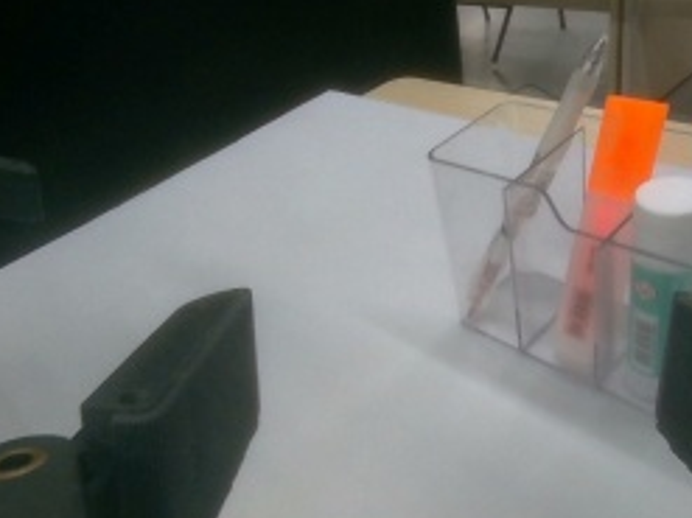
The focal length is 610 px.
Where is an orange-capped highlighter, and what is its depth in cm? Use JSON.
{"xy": [623, 155], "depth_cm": 24.9}
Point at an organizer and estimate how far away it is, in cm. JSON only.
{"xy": [508, 217], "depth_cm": 25.3}
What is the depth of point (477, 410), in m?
0.283
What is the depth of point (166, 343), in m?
0.077
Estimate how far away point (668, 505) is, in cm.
23.1
